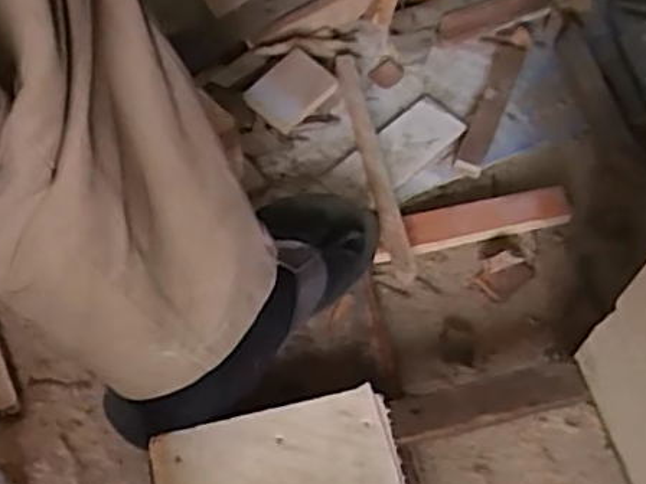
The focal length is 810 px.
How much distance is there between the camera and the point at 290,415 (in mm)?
598

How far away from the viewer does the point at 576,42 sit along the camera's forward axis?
90.5 centimetres

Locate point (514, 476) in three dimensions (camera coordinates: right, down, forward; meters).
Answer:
(0.153, 0.187, 0.648)

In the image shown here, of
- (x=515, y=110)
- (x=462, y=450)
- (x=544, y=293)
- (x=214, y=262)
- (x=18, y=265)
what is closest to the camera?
(x=18, y=265)

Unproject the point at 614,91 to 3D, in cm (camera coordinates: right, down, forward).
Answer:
(31.4, -16.2, 86.6)

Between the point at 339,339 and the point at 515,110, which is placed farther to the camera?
the point at 515,110

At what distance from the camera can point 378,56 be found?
0.878 meters

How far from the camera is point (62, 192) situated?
34.6cm

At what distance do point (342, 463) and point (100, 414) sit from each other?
0.216 m

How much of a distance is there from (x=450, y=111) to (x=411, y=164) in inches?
3.28

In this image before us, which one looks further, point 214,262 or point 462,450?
point 462,450

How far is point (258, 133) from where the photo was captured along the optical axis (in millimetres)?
802

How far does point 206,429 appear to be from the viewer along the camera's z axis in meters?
0.589

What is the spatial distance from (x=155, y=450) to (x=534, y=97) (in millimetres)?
537

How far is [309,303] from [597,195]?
1.102ft

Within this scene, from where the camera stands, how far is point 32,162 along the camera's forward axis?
0.315m

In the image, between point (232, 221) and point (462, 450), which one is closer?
point (232, 221)

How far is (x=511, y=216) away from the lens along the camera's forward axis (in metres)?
0.765

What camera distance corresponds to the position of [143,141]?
38.9 cm

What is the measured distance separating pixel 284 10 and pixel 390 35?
11.9 cm

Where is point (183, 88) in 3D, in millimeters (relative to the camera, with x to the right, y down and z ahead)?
(-67, -74, 387)

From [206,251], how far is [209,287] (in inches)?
1.19

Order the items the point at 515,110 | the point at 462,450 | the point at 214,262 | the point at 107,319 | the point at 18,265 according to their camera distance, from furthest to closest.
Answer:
the point at 515,110 → the point at 462,450 → the point at 214,262 → the point at 107,319 → the point at 18,265
